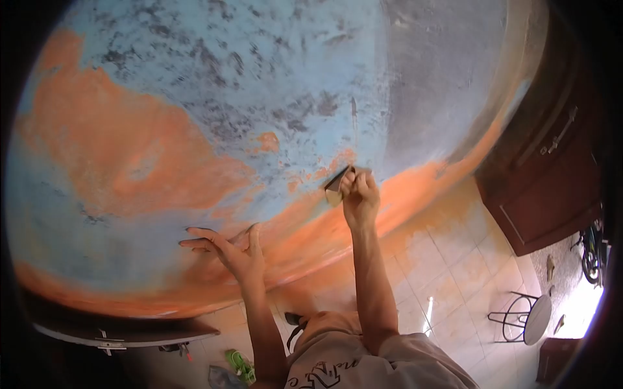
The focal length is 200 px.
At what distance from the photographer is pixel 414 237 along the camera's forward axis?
1.180 m

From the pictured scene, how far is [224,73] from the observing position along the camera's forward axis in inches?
5.10

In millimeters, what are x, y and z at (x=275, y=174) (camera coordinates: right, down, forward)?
(-50, -29, 270)

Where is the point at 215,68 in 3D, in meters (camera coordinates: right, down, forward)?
(-0.077, -0.102, 0.122)

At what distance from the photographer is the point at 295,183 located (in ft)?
1.016

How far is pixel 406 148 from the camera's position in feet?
1.216

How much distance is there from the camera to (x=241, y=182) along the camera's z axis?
253 millimetres

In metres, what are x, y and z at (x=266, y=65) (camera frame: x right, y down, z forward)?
(-0.039, -0.111, 0.140)

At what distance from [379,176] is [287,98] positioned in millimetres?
297

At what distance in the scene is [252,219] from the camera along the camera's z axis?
13.61 inches

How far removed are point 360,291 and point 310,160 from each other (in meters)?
0.260

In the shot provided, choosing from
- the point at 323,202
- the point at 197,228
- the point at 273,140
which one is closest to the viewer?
the point at 273,140

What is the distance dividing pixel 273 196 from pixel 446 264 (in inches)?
51.80

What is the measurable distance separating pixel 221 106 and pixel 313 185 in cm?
20.9

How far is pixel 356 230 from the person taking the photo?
0.374 meters

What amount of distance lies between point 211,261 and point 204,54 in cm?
43.9

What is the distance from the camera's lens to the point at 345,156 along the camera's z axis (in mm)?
308

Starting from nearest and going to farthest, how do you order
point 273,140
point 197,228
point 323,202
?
point 273,140 < point 197,228 < point 323,202

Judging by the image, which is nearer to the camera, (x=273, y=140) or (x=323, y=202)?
(x=273, y=140)

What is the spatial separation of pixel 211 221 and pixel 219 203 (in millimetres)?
48

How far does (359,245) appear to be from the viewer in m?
0.371
